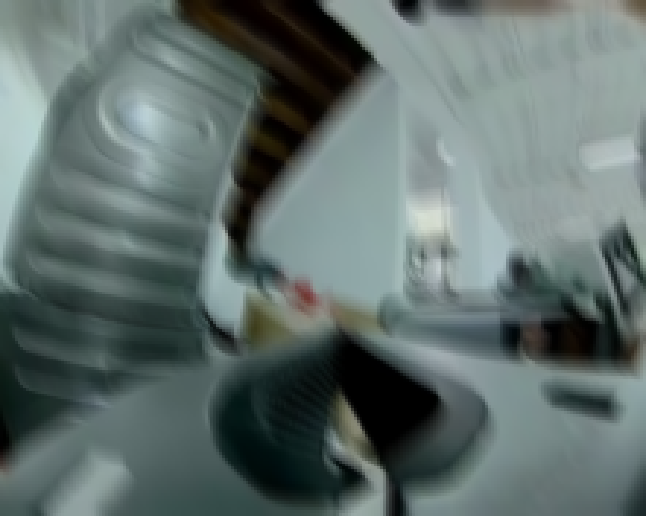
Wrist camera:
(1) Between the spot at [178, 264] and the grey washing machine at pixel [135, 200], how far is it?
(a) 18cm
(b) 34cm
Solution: a
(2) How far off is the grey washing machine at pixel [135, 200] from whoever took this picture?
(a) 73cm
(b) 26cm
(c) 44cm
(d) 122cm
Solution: c
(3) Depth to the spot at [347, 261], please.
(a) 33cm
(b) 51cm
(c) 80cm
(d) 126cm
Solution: d
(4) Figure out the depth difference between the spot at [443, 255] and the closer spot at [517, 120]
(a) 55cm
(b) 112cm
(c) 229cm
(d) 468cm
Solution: d
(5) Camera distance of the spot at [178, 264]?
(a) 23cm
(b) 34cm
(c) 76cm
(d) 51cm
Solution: d
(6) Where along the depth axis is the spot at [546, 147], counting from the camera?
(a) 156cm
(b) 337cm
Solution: a
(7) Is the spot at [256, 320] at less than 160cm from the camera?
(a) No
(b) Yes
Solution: b
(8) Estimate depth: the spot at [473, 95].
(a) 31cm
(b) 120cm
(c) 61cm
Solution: b
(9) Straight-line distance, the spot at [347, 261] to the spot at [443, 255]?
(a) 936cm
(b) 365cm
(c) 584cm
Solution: c
